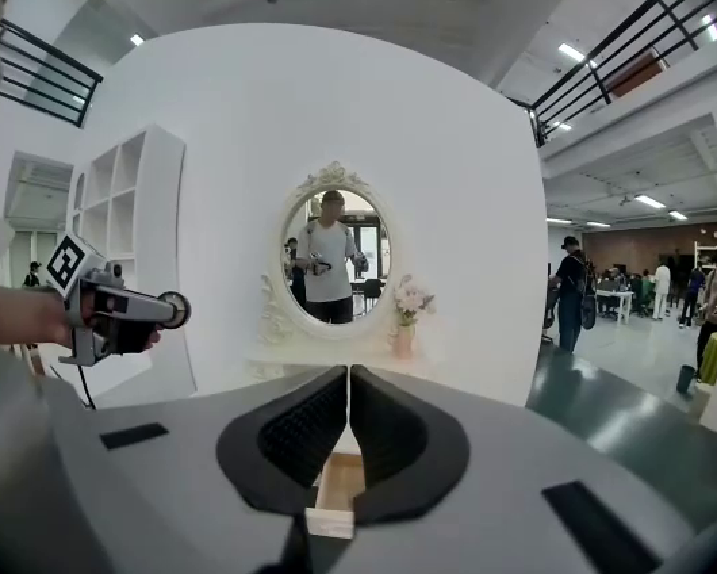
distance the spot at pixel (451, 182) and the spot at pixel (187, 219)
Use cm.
126.6 centimeters
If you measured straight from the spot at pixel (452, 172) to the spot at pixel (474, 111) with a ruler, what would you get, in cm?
37.6 centimeters
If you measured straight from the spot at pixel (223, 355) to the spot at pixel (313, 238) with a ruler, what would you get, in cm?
74.0 centimeters
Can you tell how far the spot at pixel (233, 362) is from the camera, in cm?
89.8 centimeters
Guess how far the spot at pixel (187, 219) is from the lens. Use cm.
82.8 centimeters
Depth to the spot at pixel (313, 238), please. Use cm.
81.5 centimeters
